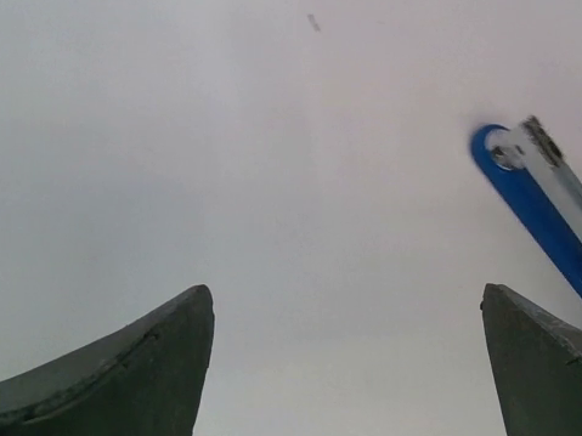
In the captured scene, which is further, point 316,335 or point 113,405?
point 316,335

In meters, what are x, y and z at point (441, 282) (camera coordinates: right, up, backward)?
(0.082, -0.035, -0.276)

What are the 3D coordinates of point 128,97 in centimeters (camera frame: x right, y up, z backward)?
(-8.0, 6.0, -27.5)

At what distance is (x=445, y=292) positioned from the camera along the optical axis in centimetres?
27.5

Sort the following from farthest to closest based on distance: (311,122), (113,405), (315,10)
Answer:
(315,10) → (311,122) → (113,405)

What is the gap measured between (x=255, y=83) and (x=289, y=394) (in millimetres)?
166

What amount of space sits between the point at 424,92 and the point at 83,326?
0.760 ft

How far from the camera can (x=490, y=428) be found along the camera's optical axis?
0.25m

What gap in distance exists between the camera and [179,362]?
0.397 feet

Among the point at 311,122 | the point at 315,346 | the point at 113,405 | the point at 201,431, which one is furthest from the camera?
the point at 311,122

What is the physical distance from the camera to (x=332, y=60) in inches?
12.48

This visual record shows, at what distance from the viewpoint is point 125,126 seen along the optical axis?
268mm

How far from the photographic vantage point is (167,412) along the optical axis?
4.45 inches

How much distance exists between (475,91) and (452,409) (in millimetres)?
204

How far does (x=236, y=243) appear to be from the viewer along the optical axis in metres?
0.26

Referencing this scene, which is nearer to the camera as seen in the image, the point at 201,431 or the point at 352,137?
the point at 201,431

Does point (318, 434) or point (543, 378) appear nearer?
point (543, 378)

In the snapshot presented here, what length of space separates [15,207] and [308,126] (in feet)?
0.48

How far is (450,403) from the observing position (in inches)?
9.89

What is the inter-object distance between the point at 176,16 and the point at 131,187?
107 millimetres

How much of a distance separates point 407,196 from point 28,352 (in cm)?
19.6

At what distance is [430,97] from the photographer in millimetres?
325

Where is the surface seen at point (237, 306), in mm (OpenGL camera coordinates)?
(-24, -41, -247)
